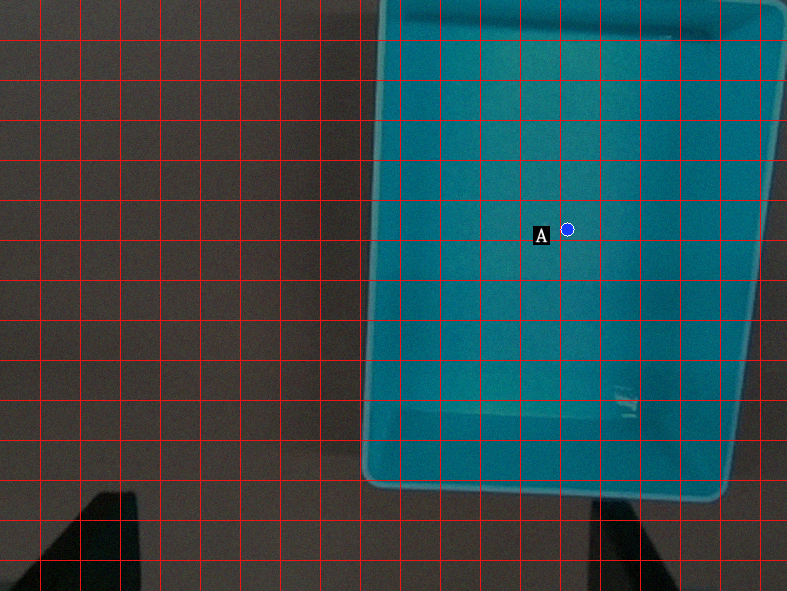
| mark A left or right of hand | Right |
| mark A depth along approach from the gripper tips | 42 centimeters |
